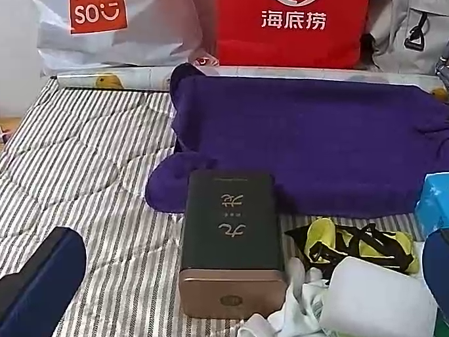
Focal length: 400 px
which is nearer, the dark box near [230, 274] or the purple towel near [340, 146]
the dark box
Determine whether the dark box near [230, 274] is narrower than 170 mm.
yep
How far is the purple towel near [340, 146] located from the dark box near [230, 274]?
261 mm
